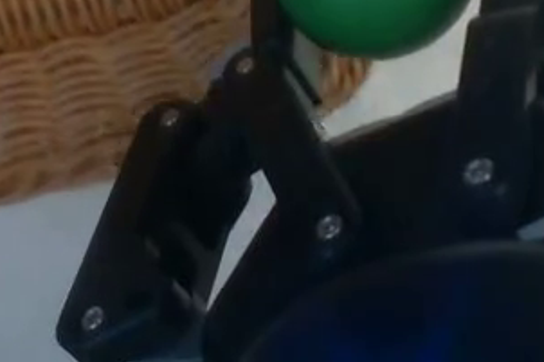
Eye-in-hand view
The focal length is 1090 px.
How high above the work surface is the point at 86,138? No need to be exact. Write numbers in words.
six centimetres
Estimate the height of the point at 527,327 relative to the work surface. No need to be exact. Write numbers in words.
twenty-seven centimetres
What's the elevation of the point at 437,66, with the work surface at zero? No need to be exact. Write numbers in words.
zero centimetres
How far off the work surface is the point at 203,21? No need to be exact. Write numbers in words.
two centimetres
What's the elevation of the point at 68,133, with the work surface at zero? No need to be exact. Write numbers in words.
five centimetres
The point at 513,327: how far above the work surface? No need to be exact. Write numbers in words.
twenty-seven centimetres
